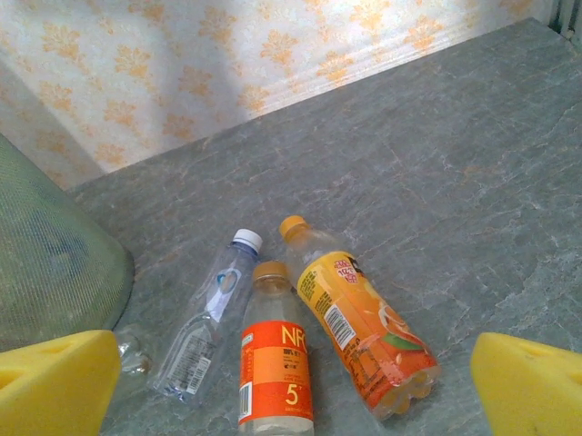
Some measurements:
**Question:** If the arm must grab whichever item is horizontally nearer the left edge of the image, which does it take, the orange-label bottle at (275, 363) or the juice bottle at (364, 318)?
(A) the orange-label bottle
(B) the juice bottle
**Answer:** (A)

**Question:** To keep the juice bottle at (364, 318) from colliding with the orange-label bottle at (275, 363), which sideways direction in the image should it not be moved, right or left?
(A) right
(B) left
**Answer:** (B)

